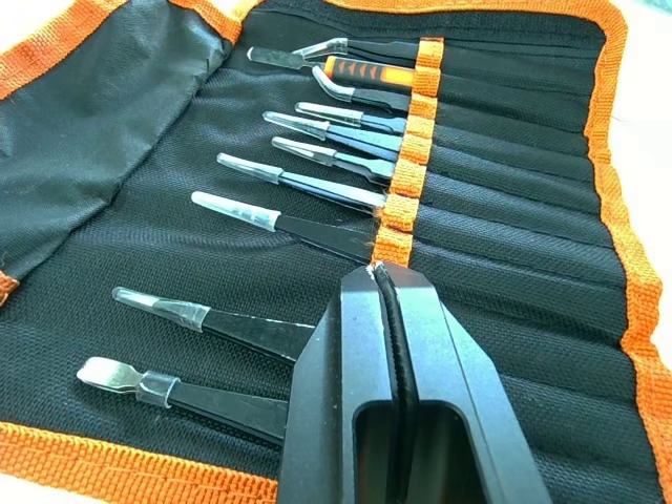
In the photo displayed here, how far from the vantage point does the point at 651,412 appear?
9.5 centimetres

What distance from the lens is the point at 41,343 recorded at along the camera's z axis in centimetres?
9.9

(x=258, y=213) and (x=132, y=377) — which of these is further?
(x=258, y=213)

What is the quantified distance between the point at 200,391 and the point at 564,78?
0.594 feet

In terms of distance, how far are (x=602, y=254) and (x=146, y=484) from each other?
0.428ft

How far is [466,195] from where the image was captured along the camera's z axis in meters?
0.133

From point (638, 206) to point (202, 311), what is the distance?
138mm

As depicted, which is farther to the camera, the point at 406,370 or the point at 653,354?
the point at 653,354

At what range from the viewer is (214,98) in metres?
0.160

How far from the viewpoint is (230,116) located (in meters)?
0.154

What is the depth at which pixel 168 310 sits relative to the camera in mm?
105

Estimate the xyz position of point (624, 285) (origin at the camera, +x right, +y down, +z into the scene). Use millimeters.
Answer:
(79, 10, 112)

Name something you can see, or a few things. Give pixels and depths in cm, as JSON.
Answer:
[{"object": "tool roll", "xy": [504, 209], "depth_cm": 13.0}, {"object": "tweezers", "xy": [315, 189], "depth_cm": 13.3}]

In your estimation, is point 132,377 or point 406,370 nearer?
point 406,370

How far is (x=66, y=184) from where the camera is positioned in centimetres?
12.2

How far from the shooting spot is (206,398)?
93 millimetres

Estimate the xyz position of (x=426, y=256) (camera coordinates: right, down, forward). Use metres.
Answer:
(0.026, 0.002, 0.117)

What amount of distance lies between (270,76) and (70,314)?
0.118 metres
